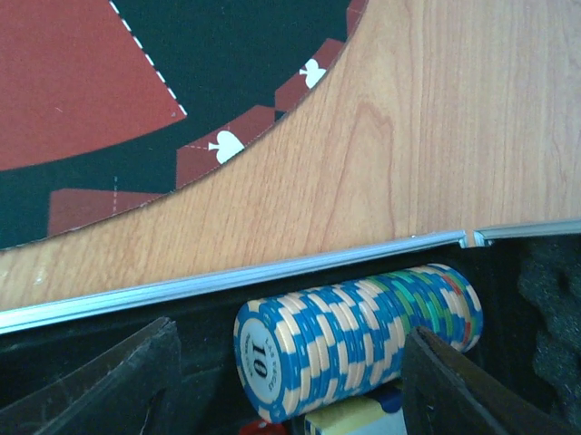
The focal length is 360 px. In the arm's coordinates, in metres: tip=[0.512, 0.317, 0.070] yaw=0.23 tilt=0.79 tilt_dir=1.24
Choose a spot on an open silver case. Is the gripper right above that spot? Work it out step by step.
Open silver case: at (271, 272)
Where the gripper would land: (268, 327)
Offset right in the picture ≈ 0.003 m
Offset up in the picture ≈ 0.017 m
Picture right, in the arm's axes = (cos(yaw), sin(yaw)) = (cos(0.23), sin(0.23)) = (0.974, 0.228)
Picture up, in the arm's axes = (-sin(yaw), cos(yaw)) = (-0.228, 0.974)
Move = offset right × picture right + offset up × picture up = 0.003 × (0.974, 0.228) + 0.017 × (-0.228, 0.974) = (-0.001, 0.017) m
Goal = tip + move = (0.512, 0.317) + (-0.001, 0.017) = (0.511, 0.334) m
Distance to move = √((-0.001)² + 0.017²) = 0.017 m
Lined up (within 0.02 m)? 0.017 < 0.02, so yes
